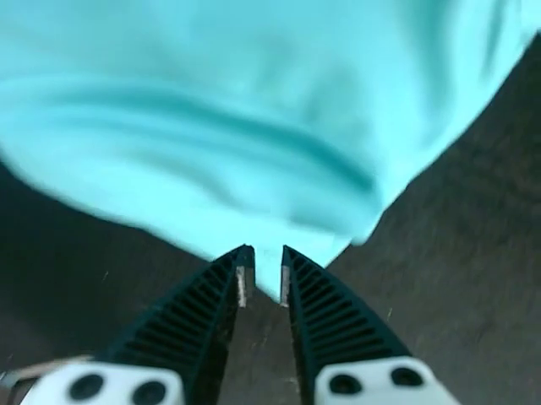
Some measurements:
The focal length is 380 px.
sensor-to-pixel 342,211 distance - 15 centimetres
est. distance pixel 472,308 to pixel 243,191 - 11 centimetres
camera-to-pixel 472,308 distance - 17 centimetres
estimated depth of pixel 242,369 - 20 centimetres
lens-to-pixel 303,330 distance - 9 centimetres
